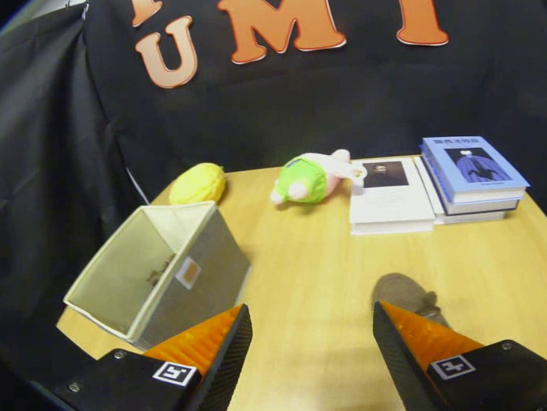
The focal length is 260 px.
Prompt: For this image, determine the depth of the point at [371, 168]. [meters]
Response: 0.592 m

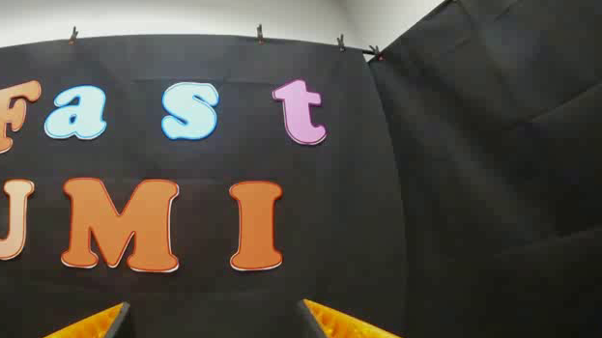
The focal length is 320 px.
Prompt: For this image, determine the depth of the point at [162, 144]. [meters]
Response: 0.929 m

